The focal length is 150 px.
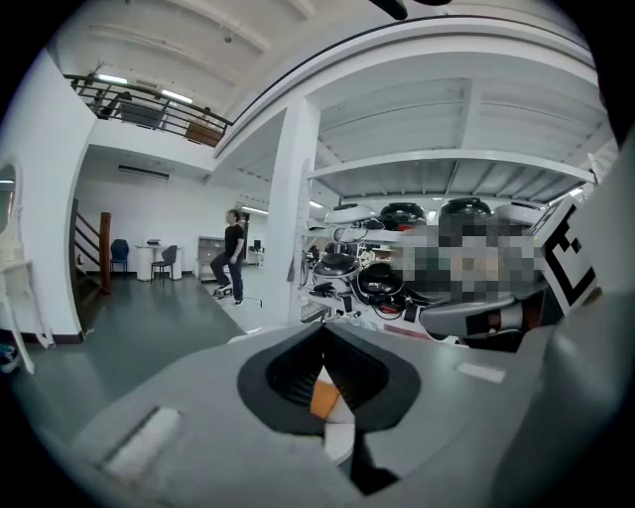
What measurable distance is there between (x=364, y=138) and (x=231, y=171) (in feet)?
8.819

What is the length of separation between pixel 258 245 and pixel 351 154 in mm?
4492

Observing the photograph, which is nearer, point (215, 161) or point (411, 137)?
point (411, 137)

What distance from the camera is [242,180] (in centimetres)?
326.6

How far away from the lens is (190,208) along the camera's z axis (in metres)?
2.939

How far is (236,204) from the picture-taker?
418.0 centimetres

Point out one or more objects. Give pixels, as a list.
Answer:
- orange pillow (325, 399)

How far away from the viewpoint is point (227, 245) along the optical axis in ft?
8.095

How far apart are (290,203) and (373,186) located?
2.133 ft

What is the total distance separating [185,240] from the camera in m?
2.915

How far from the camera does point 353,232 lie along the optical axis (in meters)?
0.767

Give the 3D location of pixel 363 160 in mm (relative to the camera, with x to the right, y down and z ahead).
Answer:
(255, -519, 758)

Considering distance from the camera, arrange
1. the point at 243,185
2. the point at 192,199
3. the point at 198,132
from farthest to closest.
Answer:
the point at 243,185
the point at 192,199
the point at 198,132

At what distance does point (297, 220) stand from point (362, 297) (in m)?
0.670

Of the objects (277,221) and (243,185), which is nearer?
(277,221)

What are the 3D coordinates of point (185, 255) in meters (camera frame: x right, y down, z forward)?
(-3.252, 0.098, 2.945)

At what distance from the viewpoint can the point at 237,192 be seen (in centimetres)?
395.8

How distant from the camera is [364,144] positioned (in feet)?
6.048
